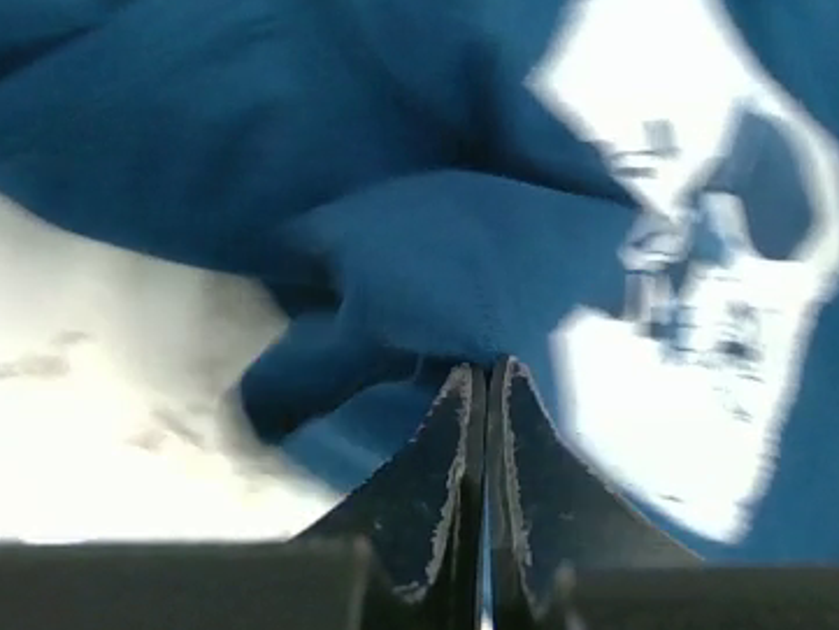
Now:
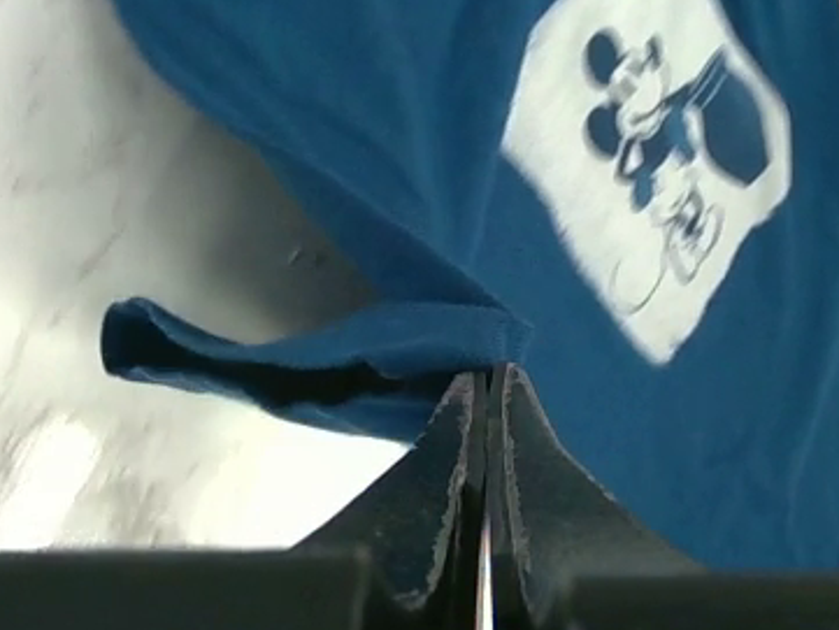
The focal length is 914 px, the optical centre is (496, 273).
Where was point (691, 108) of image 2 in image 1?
[722, 198]
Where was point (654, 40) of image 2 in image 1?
[658, 128]
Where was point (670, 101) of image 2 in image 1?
[694, 202]
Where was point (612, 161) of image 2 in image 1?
[630, 309]
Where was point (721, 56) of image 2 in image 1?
[749, 108]
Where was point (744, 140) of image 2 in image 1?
[791, 204]
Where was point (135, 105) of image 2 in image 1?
out of view
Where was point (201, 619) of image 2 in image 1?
on the gripper
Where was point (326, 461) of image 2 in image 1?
out of view
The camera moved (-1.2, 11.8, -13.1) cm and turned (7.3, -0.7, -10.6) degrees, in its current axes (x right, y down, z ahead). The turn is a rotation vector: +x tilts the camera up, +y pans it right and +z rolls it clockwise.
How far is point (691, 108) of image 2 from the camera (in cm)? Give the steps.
Same point in image 1: (722, 198)
Lens distortion: small
Corrected for the turn = (722, 198) rotated by (-7.3, 0.7, 10.6) degrees = (733, 358)
Disparity in y = 358 - 108 = 250 px
Pixels from centre = 358 - 273 = 85 px
Depth = (focal length × move down - pixels from centre × move ahead) / disparity = (914 × 11.8 - 85 × (-13.1)) / 250 = (10785.2 - (-1113.5)) / 250 = 11898.7 / 250 = 47.6 cm
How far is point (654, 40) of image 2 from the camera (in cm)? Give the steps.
Same point in image 1: (658, 128)
Lens distortion: small
Corrected for the turn = (658, 128) rotated by (-7.3, 0.7, 10.6) degrees = (681, 278)
Disparity in y = 278 - 40 = 238 px
Pixels from centre = 278 - 273 = 5 px
Depth = (focal length × move down - pixels from centre × move ahead) / disparity = (914 × 11.8 - 5 × (-13.1)) / 238 = (10785.2 - (-65.5)) / 238 = 10850.7 / 238 = 45.6 cm
